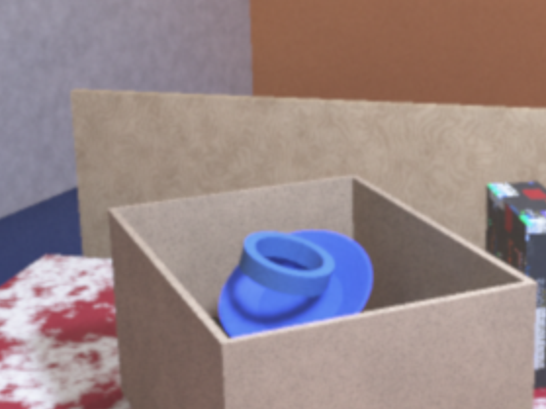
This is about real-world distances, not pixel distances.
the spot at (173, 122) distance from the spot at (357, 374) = 92 centimetres
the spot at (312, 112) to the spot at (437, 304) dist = 80 centimetres
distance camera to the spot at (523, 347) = 107 centimetres
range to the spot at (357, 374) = 101 centimetres
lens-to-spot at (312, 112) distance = 178 centimetres
